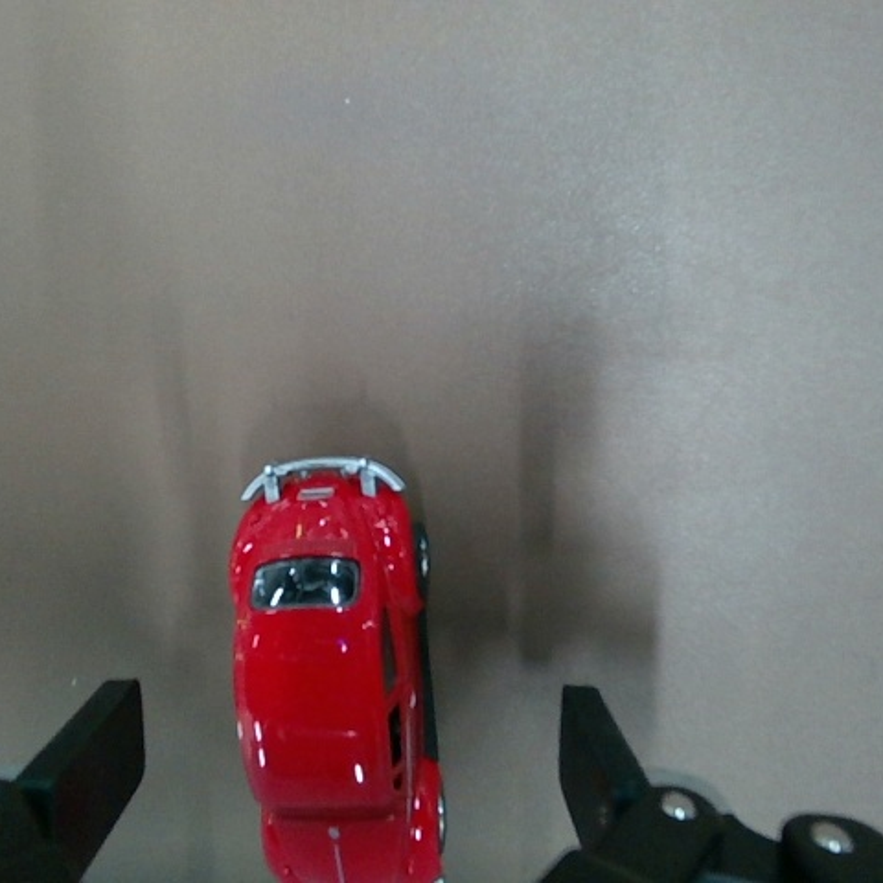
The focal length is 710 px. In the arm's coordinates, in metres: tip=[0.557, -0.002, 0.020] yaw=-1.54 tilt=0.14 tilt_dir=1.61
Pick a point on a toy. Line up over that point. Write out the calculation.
Toy: pixel (330, 561)
Spot straight below the gripper: (358, 703)
Gap right in the picture ≈ -0.004 m
Gap up in the picture ≈ 0.036 m
Picture right, in the arm's axes = (cos(yaw), sin(yaw)) = (cos(-1.54), sin(-1.54)) = (0.031, -1.000)
Picture up, in the arm's axes = (-sin(yaw), cos(yaw)) = (1.000, 0.031)
Move = gap right × picture right + gap up × picture up = -0.004 × (0.031, -1.000) + 0.036 × (1.000, 0.031) = (0.036, 0.005) m
Goal = tip + move = (0.557, -0.002) + (0.036, 0.005) = (0.593, 0.003) m
Length of the move = √(0.036² + 0.005²) = 0.036 m
Lined up before the move (within 0.02 m)? 0.036 ≥ 0.02, so no
